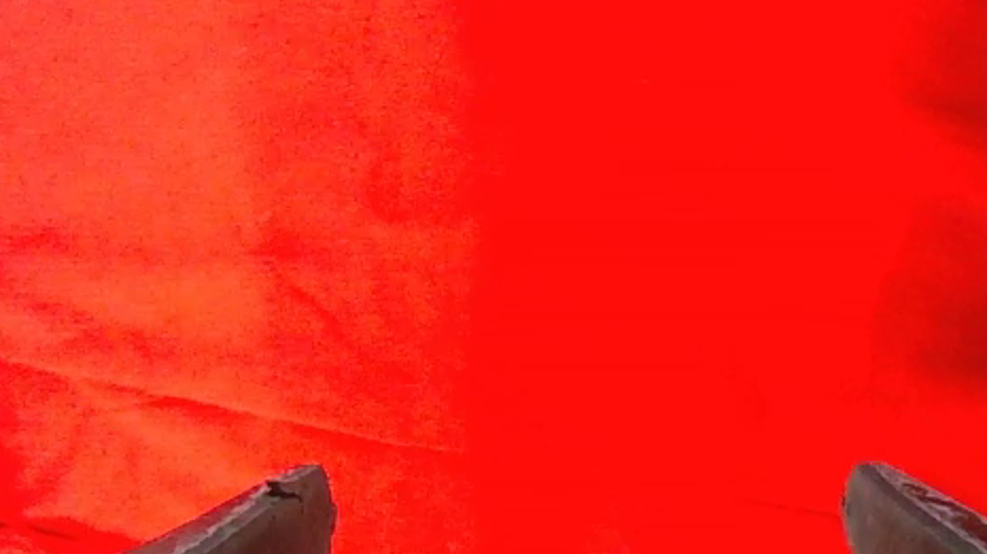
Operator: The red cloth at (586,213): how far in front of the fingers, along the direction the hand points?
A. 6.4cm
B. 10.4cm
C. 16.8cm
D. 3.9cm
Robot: A. 6.4cm
